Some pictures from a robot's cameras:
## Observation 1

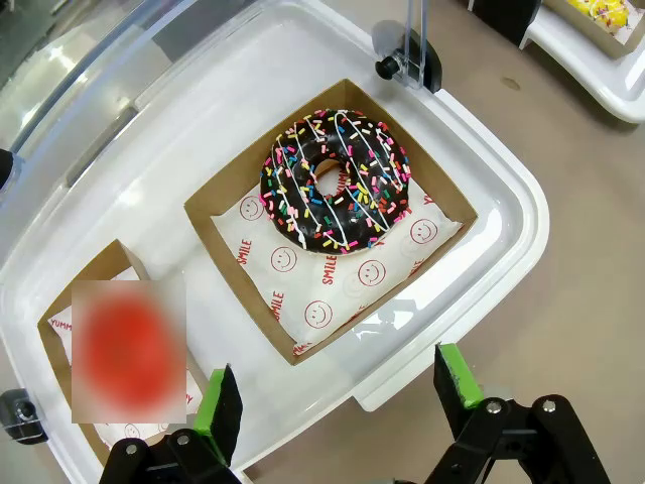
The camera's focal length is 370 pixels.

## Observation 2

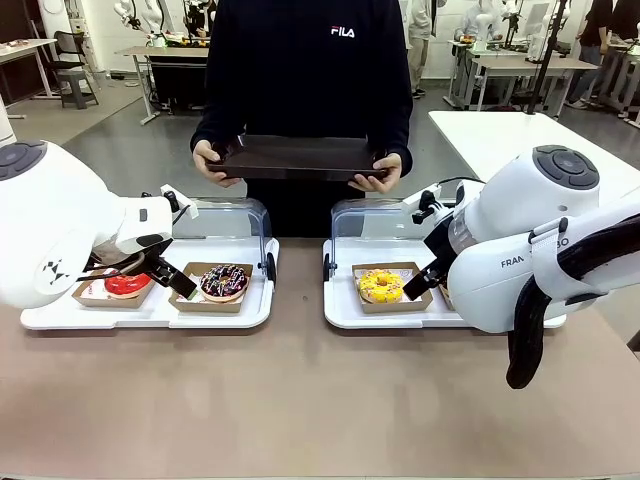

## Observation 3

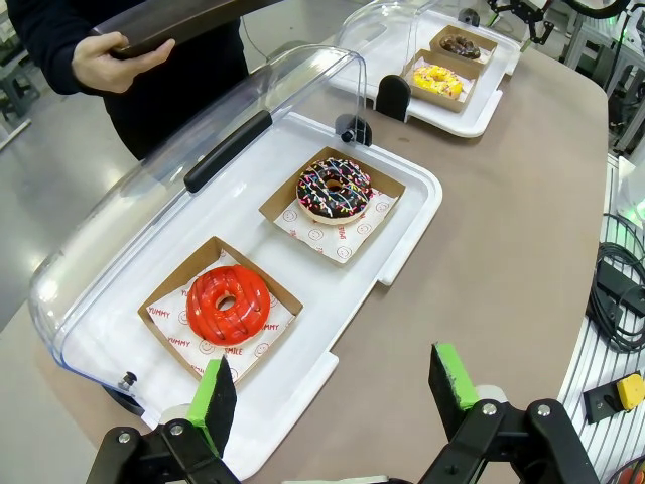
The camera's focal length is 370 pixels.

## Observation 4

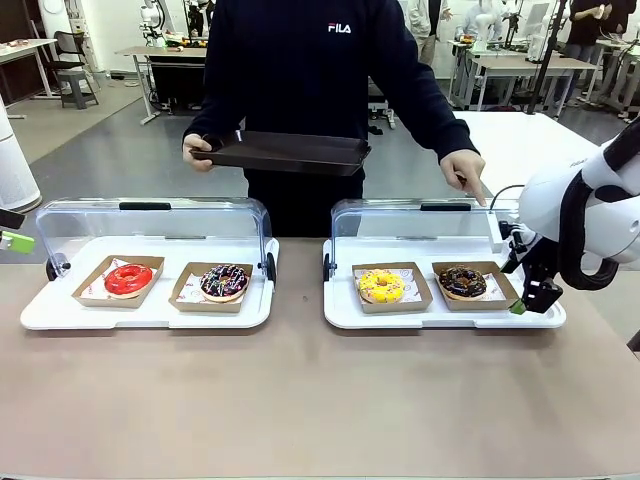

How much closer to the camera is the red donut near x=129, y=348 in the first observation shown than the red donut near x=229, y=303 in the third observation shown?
158 mm

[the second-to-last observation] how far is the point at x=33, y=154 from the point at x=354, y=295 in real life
2575 mm

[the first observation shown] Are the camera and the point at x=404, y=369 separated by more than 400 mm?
no

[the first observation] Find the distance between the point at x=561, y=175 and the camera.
232 mm

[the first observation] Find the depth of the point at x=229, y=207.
256 mm

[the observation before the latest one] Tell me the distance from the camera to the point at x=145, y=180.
271 mm

